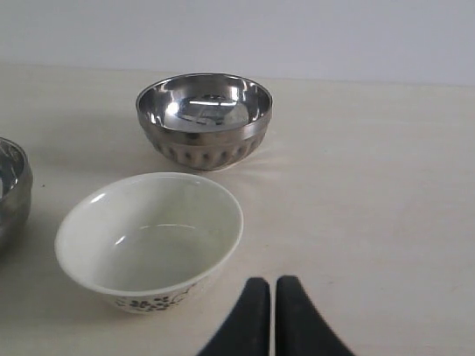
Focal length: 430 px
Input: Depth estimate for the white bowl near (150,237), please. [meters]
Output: about 0.367 meters
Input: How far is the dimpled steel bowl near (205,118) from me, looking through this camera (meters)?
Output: about 0.477 meters
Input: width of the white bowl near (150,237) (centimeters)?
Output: about 12.7 centimeters
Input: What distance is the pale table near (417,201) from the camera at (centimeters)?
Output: about 43.1 centimeters
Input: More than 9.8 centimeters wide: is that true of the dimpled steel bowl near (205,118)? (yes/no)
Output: yes
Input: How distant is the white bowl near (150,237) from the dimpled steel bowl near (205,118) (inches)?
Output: about 6.5 inches
